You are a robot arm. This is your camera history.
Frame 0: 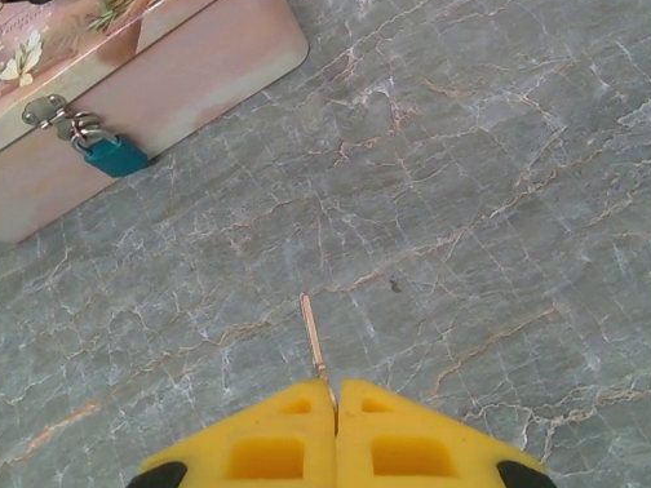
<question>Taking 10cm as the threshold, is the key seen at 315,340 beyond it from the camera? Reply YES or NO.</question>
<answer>YES.</answer>
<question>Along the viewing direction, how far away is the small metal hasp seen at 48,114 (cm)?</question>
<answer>Estimated at 24.2cm.</answer>
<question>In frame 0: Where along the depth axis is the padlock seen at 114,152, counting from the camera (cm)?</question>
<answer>Depth: 27.4cm.</answer>
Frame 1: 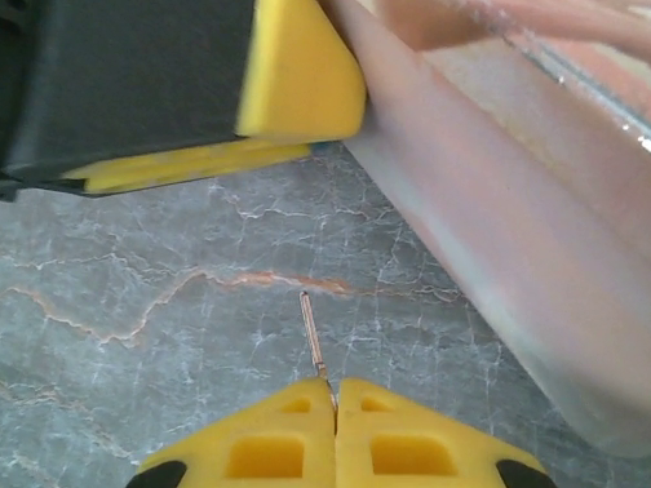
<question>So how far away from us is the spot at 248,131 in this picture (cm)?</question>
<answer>I'd say 8.9cm.</answer>
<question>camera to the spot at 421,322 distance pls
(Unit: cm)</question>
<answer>Roughly 18.4cm.</answer>
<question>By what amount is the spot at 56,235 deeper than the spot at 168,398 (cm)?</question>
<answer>Approximately 6.0cm.</answer>
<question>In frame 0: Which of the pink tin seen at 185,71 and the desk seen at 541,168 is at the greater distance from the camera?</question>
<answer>I'd go with the pink tin.</answer>
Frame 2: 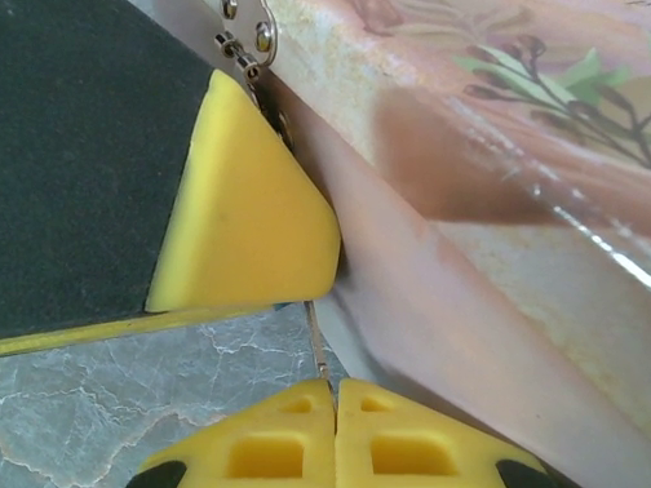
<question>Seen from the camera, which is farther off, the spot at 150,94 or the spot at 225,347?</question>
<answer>The spot at 225,347.</answer>
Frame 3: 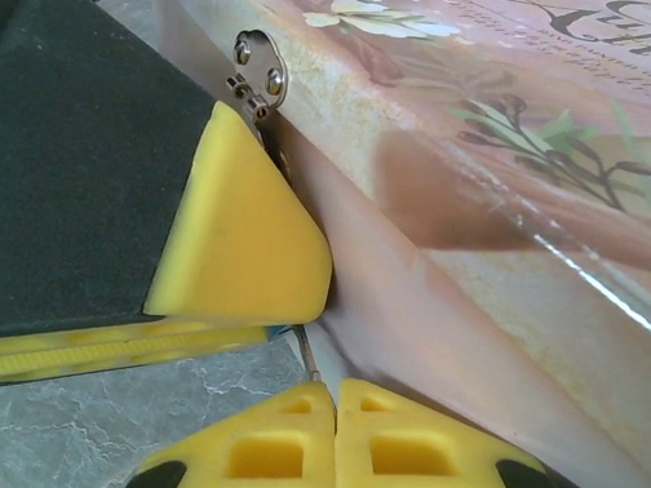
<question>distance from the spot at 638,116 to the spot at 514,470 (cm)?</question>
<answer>Roughly 5.3cm in a straight line.</answer>
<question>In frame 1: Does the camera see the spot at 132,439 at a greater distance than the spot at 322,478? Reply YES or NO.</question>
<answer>YES.</answer>
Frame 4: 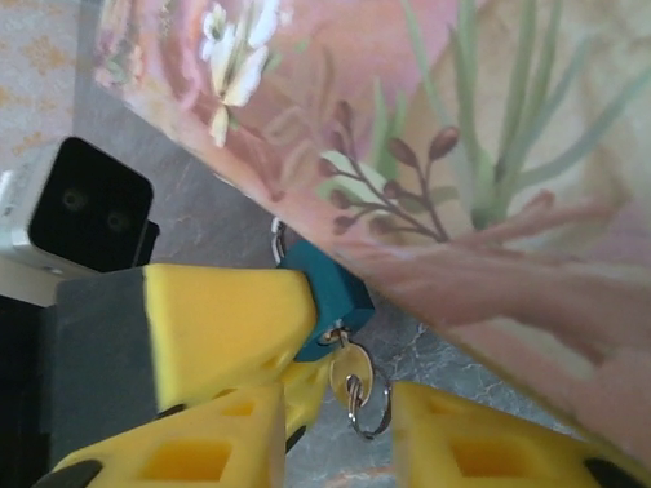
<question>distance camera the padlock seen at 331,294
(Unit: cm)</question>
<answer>Depth: 12.2cm.</answer>
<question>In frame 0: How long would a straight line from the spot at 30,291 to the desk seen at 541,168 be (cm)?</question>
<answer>About 30.6cm.</answer>
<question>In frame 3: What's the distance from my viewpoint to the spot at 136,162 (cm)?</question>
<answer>Close to 7.3cm.</answer>
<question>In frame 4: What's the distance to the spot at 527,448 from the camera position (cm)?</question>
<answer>I'd say 6.9cm.</answer>
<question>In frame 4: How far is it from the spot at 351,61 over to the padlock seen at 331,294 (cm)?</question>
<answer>About 6.2cm, straight-line.</answer>
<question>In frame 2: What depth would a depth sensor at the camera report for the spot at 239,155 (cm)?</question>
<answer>I'd say 7.2cm.</answer>
